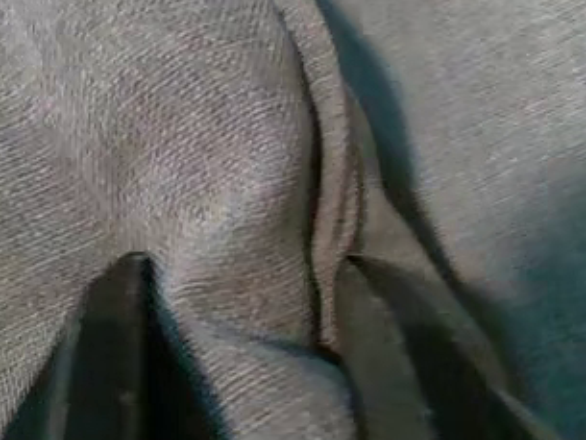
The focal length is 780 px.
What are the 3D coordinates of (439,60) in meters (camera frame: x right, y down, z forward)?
(0.026, -0.029, 0.147)

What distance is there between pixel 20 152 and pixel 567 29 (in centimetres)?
9.6

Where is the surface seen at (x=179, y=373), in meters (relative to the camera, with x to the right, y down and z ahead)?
(-0.013, 0.017, 0.088)

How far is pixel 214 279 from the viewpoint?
0.102 m

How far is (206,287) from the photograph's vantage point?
101 millimetres

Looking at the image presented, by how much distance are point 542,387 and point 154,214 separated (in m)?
0.070

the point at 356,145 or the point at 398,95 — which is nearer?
the point at 356,145

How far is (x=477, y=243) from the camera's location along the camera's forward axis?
140 mm

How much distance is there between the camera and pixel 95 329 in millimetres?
85

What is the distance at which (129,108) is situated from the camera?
0.103m

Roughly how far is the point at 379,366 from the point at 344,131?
2.9 centimetres

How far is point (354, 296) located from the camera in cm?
10.1

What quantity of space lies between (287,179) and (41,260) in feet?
0.127

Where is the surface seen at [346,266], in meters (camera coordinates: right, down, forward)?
(0.007, 0.006, 0.107)

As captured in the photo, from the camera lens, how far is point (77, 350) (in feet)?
0.269

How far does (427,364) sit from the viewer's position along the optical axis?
0.083 m

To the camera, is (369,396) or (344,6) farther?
(344,6)

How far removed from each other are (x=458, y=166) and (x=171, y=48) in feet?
0.217

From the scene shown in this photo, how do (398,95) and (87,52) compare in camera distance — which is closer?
(87,52)

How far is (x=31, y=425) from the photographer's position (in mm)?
74
